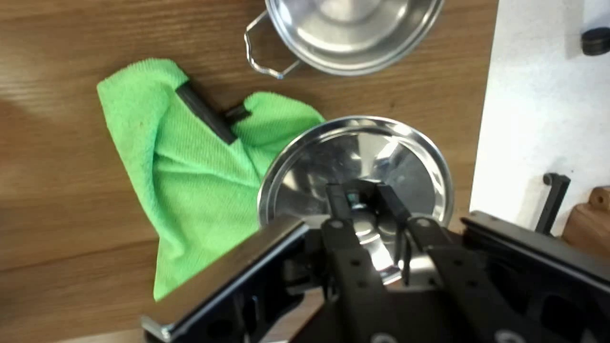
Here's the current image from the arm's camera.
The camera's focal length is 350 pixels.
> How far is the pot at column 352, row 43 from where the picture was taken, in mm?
The depth is 220 mm.
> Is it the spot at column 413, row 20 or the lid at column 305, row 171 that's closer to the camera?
The closer one is the lid at column 305, row 171.
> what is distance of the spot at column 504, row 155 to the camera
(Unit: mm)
Depth: 1110 mm.
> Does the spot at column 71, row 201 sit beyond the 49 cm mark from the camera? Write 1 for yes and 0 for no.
0
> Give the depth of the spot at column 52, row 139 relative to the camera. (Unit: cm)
Looks like 24.7 cm.
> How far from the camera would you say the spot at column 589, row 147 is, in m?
I'd say 1.112 m.
